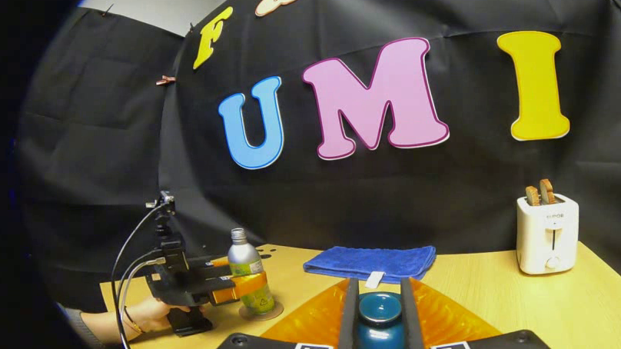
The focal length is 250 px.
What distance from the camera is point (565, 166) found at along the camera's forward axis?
34.7cm

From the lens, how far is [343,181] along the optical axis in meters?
0.746

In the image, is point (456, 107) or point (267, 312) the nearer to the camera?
point (267, 312)

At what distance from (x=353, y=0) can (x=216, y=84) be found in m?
0.739

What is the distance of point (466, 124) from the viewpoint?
0.495 meters

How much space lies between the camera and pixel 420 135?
576mm

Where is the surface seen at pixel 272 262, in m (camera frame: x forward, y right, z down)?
(0.827, -0.151, 0.348)

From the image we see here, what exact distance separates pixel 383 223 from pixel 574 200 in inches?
21.94

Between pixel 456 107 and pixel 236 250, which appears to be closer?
pixel 236 250

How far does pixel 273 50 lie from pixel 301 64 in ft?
0.607

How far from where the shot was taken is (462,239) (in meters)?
0.568

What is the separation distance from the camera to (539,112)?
360 mm

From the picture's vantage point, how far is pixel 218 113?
1.040 m

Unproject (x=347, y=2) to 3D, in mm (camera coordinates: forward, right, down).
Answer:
(642, 70, -658)

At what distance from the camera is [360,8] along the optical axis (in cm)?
61.5

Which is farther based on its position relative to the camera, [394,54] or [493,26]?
[394,54]

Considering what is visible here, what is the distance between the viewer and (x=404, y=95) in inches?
22.79

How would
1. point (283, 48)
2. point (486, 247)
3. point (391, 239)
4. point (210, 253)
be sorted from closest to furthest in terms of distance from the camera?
point (486, 247)
point (391, 239)
point (283, 48)
point (210, 253)

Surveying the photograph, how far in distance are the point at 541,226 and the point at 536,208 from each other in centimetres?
4.7

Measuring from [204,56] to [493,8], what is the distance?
1357 mm

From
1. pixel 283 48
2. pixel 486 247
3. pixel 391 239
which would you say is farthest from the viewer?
pixel 283 48

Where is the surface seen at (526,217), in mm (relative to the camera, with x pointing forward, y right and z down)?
(333, 408, 99)

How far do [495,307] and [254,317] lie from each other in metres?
0.473
